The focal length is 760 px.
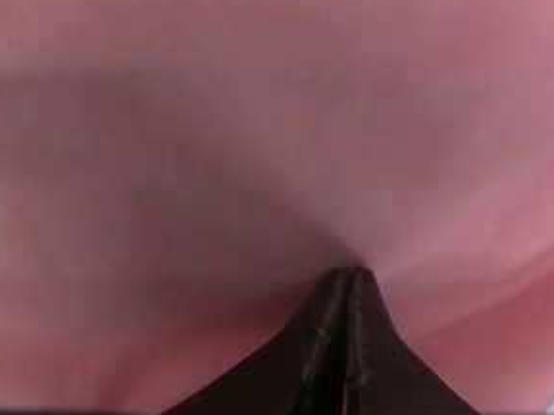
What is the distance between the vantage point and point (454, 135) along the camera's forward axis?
0.436 feet

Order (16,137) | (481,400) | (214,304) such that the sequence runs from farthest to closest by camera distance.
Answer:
(481,400) → (214,304) → (16,137)

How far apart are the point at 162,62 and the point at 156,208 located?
26mm

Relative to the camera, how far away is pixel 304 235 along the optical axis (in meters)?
0.139

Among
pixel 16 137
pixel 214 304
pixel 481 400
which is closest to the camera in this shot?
pixel 16 137

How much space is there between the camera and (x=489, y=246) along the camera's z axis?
0.502 ft

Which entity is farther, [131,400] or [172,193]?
[131,400]

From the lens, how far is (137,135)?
11.8cm

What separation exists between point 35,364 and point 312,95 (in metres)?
0.067

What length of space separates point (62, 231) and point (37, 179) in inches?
0.41

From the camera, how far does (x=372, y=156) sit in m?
0.131

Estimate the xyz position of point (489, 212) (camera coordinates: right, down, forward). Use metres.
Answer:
(0.042, 0.001, 0.147)

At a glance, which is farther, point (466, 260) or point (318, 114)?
point (466, 260)

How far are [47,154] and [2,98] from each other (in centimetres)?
1.1

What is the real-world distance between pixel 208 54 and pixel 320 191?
0.034 meters

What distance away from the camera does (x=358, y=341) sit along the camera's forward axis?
0.105m

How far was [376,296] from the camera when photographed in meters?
0.128

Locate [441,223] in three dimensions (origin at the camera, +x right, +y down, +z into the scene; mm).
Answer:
(32, 3, 145)

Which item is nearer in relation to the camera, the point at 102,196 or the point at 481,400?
the point at 102,196

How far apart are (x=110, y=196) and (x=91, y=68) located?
0.022 metres

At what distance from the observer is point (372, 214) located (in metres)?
0.139

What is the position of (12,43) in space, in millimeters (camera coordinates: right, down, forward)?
(-34, -22, 104)

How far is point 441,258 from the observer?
0.495 feet
